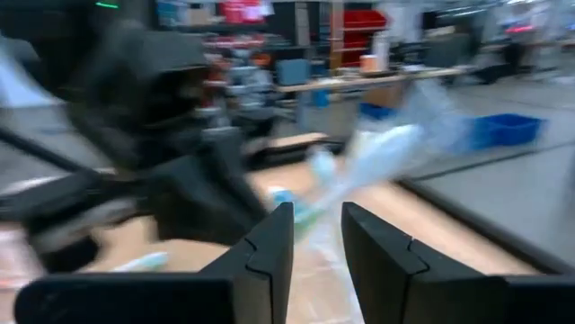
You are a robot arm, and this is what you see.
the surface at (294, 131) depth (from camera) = 3.083m
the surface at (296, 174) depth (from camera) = 0.606m
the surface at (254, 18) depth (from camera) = 1.976m
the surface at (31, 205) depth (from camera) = 0.130m
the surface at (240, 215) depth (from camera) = 0.170m
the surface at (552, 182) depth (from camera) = 2.228m
